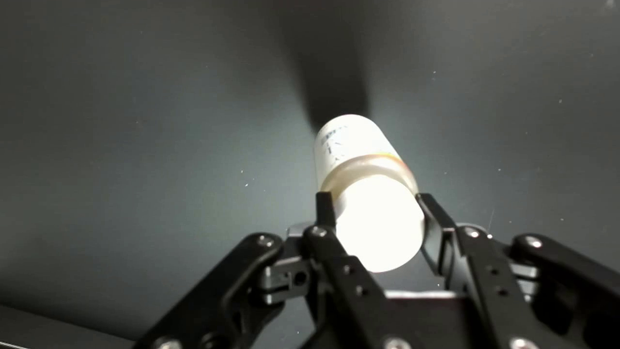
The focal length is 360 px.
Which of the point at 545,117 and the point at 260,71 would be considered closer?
the point at 260,71

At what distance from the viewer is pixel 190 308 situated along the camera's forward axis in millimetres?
88

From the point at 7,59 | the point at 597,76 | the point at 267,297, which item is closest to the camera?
the point at 267,297

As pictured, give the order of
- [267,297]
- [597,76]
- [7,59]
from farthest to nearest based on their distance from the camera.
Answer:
[597,76] → [7,59] → [267,297]

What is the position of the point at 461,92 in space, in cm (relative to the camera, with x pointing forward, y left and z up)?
(28.1, -11.8, 6.6)

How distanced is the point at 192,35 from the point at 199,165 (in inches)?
3.98

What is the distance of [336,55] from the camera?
0.870 ft

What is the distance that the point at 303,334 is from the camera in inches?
15.03

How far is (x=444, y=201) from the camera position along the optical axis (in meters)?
0.322

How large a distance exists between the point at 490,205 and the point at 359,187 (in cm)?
22.0

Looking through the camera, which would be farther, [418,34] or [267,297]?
[418,34]

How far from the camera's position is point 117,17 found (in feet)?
0.815

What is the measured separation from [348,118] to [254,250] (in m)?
0.151

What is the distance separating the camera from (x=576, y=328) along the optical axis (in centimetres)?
10.4

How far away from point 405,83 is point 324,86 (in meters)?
0.063

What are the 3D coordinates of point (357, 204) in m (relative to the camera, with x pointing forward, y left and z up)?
(0.156, -0.020, -0.013)

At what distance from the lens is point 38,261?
0.326 m

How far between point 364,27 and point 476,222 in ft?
0.670

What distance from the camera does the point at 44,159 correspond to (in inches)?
11.30

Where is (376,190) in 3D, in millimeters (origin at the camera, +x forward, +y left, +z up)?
(158, -29, -6)

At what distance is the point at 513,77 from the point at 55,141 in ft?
1.195

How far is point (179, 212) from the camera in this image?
0.313m

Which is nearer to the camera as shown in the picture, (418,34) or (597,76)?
(418,34)
